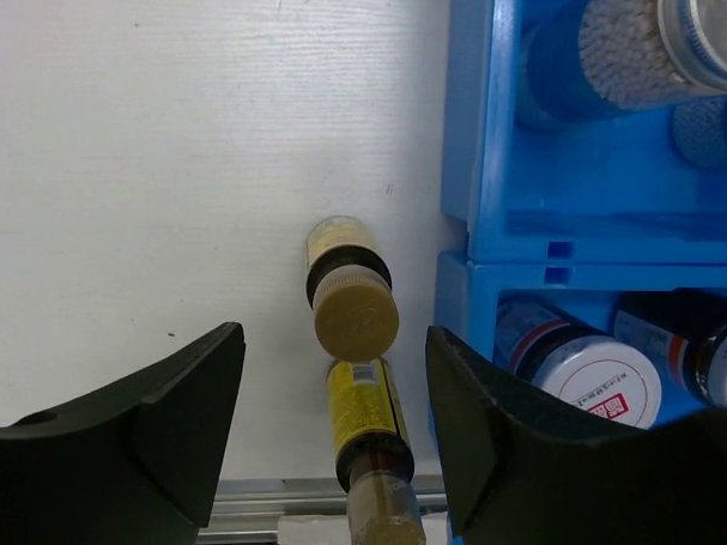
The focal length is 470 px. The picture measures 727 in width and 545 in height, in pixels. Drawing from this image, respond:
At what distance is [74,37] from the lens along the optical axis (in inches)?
10.34

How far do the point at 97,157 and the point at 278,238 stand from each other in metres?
0.12

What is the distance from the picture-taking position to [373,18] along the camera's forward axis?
10.81 inches

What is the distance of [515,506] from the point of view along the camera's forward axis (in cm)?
6.6

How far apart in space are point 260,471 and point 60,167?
23.6 cm

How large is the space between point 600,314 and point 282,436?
0.23 meters

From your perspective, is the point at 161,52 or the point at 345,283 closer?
the point at 345,283

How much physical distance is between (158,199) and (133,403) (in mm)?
229

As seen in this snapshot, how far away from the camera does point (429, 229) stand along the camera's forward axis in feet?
0.99

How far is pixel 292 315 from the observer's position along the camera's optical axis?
1.002 feet

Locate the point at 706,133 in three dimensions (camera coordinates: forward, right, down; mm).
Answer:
(278, 199, -80)

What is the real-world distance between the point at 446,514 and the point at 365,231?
226mm

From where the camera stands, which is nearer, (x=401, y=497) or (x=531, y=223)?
(x=401, y=497)

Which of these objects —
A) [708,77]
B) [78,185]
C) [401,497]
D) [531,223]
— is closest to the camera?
[708,77]

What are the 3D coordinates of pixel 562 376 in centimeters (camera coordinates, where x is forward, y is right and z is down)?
(22.3, 9.4, 4.9)

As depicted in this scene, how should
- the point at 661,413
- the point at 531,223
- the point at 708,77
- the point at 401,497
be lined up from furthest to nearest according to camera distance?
the point at 661,413, the point at 531,223, the point at 401,497, the point at 708,77

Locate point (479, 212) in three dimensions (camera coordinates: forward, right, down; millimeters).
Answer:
(192, 47, -24)

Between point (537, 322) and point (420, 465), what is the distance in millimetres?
142

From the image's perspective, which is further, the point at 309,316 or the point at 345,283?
the point at 309,316

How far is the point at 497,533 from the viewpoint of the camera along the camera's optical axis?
7.5 cm

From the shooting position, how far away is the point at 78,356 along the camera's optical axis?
29.8cm

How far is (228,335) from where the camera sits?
130 millimetres

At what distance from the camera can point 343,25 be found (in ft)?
0.90
